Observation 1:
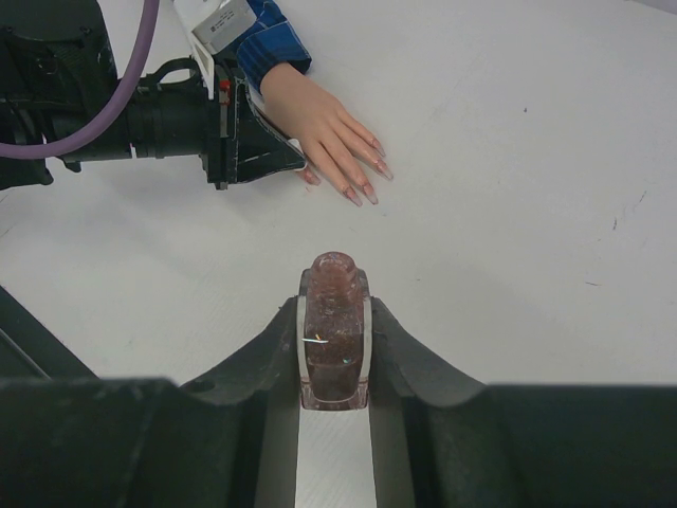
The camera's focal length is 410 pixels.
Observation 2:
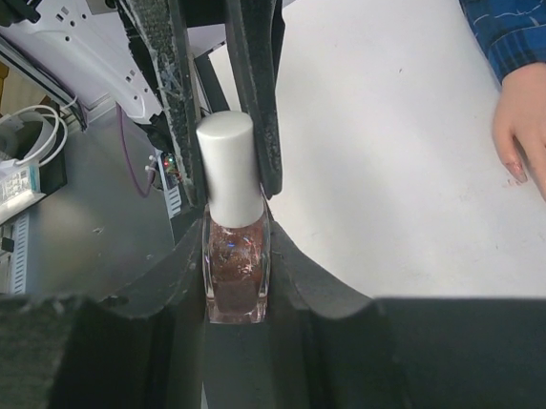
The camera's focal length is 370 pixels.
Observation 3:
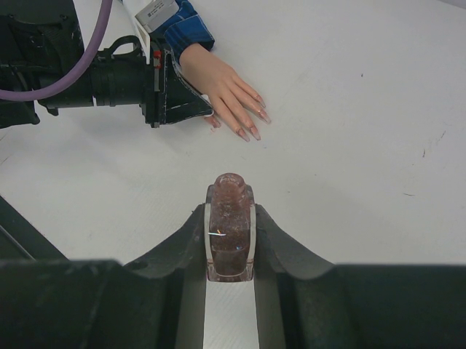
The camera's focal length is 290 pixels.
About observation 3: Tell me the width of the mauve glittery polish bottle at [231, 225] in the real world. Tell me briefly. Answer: Somewhere near 2.1 centimeters.
